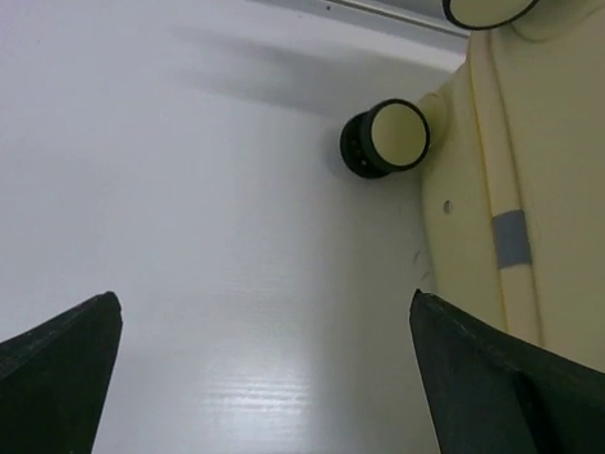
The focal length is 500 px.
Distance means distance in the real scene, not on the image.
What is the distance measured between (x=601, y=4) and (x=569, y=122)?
0.062m

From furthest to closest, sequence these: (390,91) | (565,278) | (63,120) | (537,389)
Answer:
(390,91)
(63,120)
(565,278)
(537,389)

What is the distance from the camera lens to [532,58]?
1.029ft

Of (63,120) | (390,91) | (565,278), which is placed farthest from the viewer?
(390,91)

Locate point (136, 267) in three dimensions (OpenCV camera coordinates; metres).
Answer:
(-0.109, 0.027, 0.324)

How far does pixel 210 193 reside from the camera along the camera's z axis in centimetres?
36.1

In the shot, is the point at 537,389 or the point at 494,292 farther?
the point at 494,292

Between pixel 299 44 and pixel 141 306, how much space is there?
10.24 inches

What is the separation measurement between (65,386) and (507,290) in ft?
0.887

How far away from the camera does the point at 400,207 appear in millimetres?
419

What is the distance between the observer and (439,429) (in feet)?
0.404

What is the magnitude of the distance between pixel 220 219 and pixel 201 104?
93 millimetres

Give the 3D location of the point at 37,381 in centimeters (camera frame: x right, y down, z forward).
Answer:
(-5.3, 3.1, 9.7)

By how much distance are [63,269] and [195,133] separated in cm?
13.5

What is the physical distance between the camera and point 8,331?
0.285m

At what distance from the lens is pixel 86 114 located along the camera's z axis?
34.6 centimetres

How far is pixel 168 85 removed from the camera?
0.377 metres

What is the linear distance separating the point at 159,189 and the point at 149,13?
0.149m

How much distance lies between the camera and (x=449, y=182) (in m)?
0.389

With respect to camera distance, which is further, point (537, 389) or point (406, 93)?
point (406, 93)

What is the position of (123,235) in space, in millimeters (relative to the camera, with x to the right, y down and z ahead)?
(-119, 6, 328)

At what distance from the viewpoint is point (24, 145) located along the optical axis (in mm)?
323

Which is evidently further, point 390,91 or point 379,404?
point 390,91
